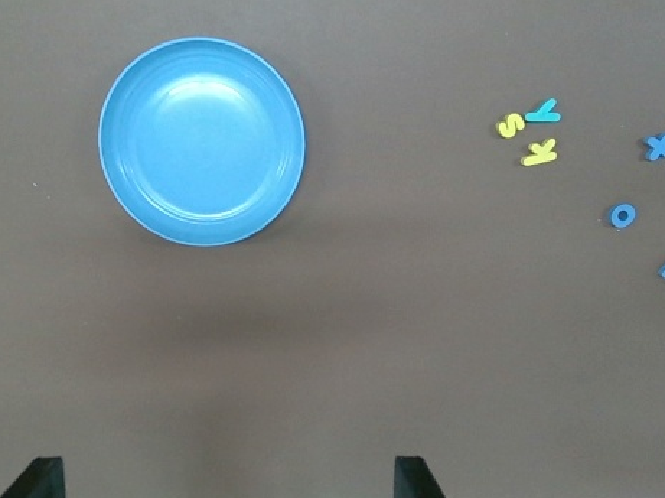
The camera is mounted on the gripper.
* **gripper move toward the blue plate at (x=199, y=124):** left: 0.056m; up: 0.158m; forward: 0.397m
